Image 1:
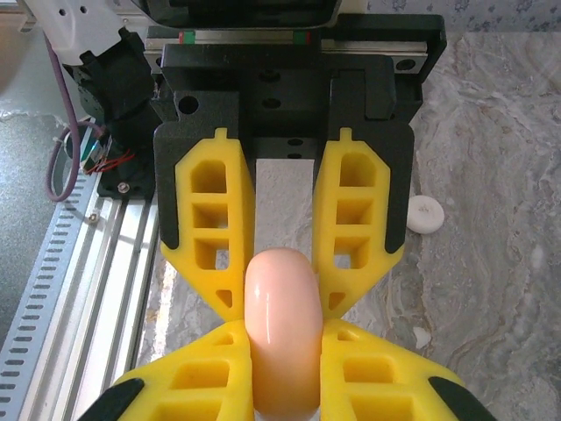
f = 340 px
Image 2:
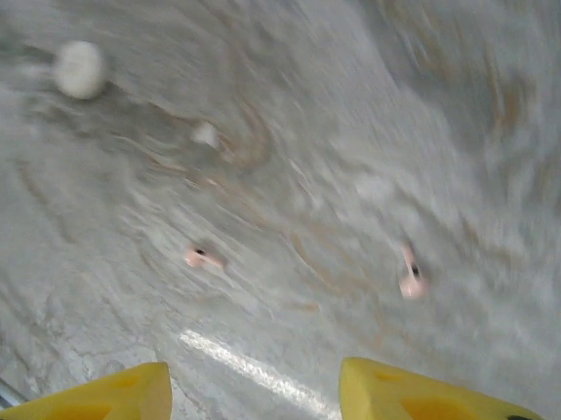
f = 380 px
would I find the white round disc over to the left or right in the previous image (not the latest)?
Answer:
Right
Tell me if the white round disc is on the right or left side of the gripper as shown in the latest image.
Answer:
Left
